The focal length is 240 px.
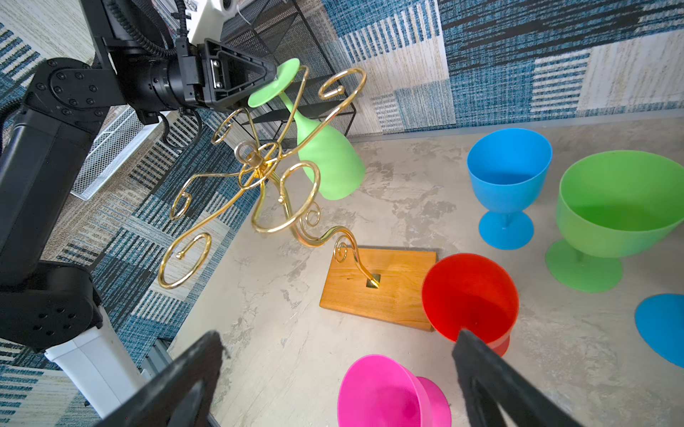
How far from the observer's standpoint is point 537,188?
27.3 cm

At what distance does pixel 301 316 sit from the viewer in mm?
506

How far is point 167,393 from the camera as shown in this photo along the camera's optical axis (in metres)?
0.07

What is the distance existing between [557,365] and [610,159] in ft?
0.76

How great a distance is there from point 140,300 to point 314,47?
0.79 meters

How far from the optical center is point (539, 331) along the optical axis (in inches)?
12.50

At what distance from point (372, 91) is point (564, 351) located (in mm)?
585

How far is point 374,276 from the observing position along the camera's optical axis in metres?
0.45

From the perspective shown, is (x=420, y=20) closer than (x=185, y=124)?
Yes

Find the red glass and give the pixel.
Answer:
(469, 296)

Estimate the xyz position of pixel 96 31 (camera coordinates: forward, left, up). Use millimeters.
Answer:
(262, 264, 184)

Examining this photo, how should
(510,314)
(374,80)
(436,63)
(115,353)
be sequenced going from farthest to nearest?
(374,80) → (436,63) → (115,353) → (510,314)

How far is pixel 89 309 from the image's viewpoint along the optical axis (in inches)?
11.87

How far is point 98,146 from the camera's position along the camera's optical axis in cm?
54.8

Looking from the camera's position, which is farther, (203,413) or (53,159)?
(53,159)

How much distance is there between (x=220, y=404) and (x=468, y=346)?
59.6cm

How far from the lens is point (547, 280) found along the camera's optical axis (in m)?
0.34

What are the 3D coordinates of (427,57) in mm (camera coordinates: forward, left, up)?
(494, -184, 296)
